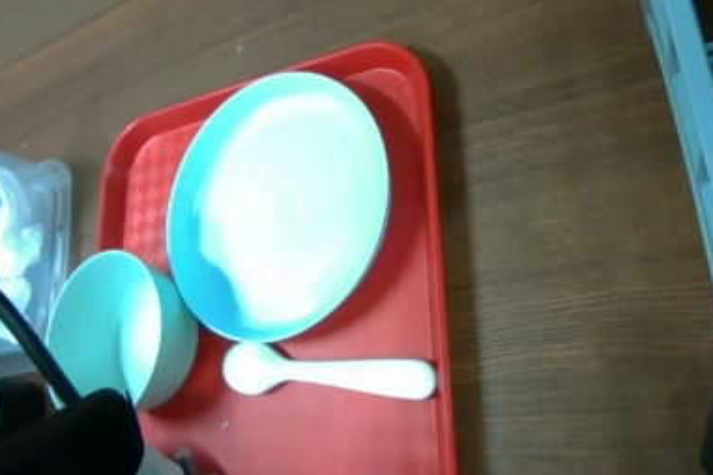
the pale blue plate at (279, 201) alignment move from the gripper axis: left: 9.8 centimeters, down: 10.7 centimeters
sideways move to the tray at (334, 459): left: 5.1 centimeters
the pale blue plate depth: 42.5 centimeters
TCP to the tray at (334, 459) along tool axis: 19.3 centimeters
